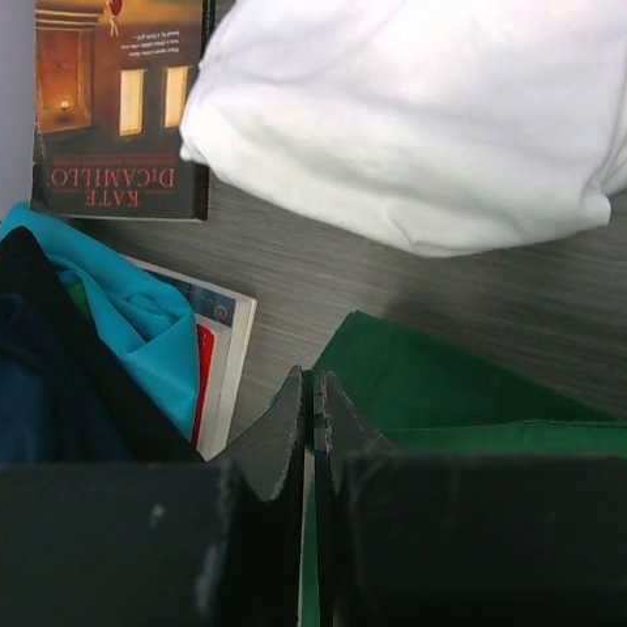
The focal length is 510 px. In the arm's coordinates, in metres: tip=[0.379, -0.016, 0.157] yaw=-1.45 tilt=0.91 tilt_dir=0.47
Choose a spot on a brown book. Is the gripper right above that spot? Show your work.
Brown book: pixel (114, 59)
Where the gripper would land: (422, 339)
Gap right in the picture ≈ -0.196 m
Gap up in the picture ≈ 0.177 m
Picture right, in the arm's axes = (cos(yaw), sin(yaw)) = (cos(-1.45), sin(-1.45)) = (0.121, -0.993)
Picture up, in the arm's axes = (-sin(yaw), cos(yaw)) = (0.993, 0.121)
Move = gap right × picture right + gap up × picture up = -0.196 × (0.121, -0.993) + 0.177 × (0.993, 0.121) = (0.152, 0.216) m
Goal = tip + move = (0.379, -0.016) + (0.152, 0.216) = (0.531, 0.200) m
Length of the move = √(0.152² + 0.216²) = 0.264 m
Lined up (within 0.02 m)? 0.264 ≥ 0.02, so no
